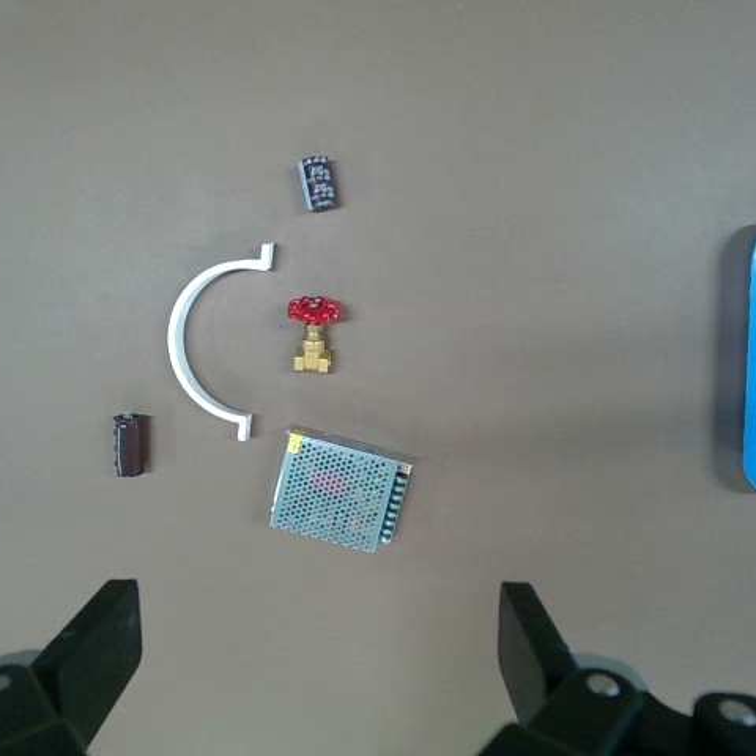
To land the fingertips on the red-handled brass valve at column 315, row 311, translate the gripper 3.0 cm left, 9.5 cm up and 42.6 cm forward.
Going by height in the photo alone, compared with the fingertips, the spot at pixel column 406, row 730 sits lower.
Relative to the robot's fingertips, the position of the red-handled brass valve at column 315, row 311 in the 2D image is higher.
